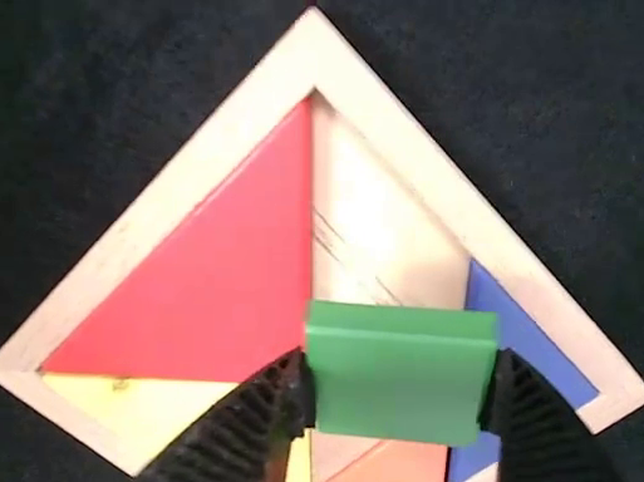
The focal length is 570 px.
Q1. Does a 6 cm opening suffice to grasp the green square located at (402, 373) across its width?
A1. Yes.

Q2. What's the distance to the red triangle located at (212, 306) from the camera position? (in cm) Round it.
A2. 14

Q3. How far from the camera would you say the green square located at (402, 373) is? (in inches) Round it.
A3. 5

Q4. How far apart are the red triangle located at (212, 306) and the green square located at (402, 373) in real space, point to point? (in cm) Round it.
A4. 5

